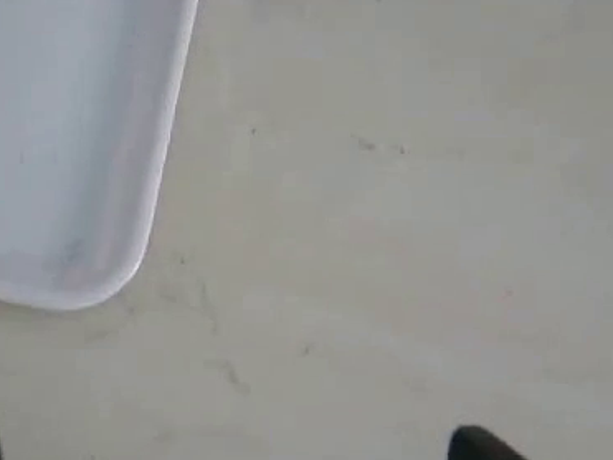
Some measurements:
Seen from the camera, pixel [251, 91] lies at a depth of 35 centimeters.
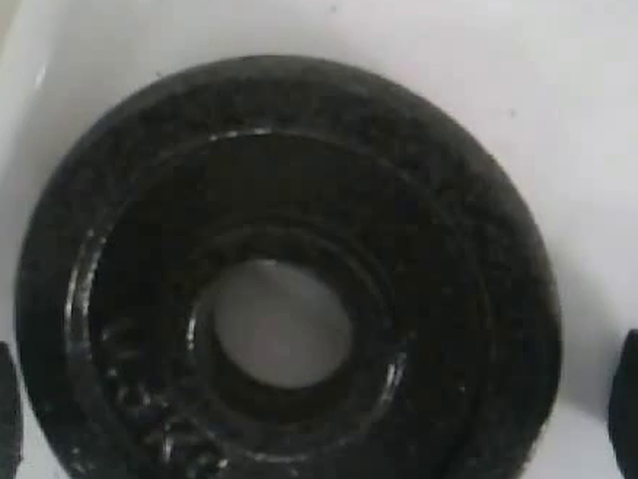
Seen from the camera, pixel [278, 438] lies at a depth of 11 centimeters.
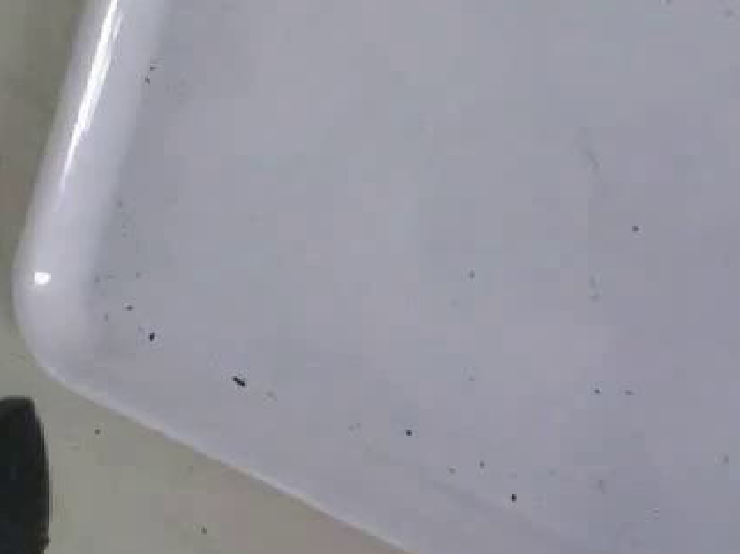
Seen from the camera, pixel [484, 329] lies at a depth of 24 centimeters.
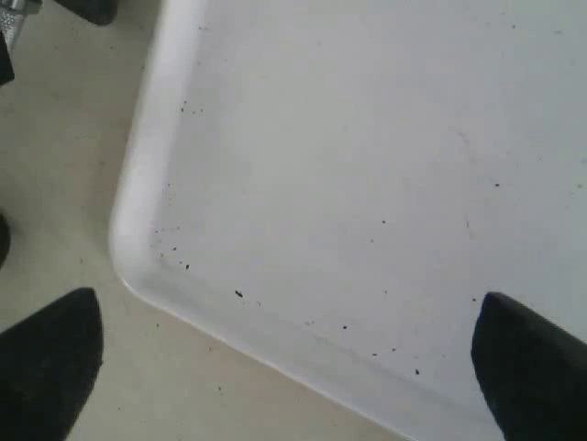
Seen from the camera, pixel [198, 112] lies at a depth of 22 centimeters.
